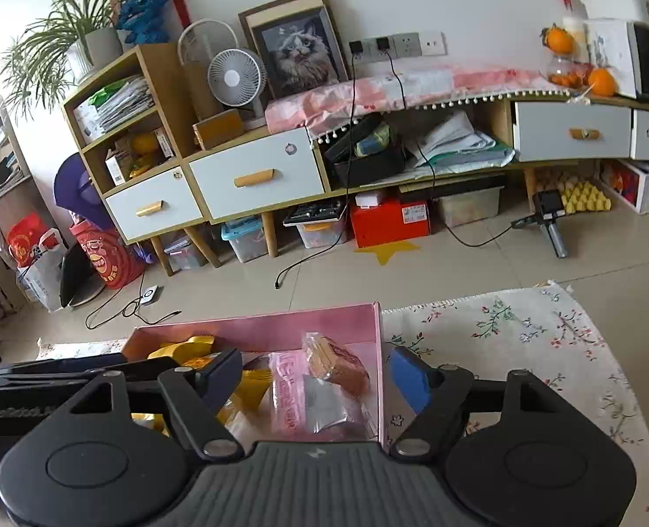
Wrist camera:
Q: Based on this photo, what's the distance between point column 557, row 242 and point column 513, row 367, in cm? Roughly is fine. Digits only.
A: 70
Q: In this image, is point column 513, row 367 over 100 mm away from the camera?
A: Yes.
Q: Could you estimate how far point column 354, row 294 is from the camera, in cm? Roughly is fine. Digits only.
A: 85
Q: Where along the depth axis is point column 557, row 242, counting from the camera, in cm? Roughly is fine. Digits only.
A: 71
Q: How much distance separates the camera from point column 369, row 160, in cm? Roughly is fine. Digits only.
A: 83
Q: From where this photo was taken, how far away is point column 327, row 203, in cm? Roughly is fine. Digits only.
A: 97
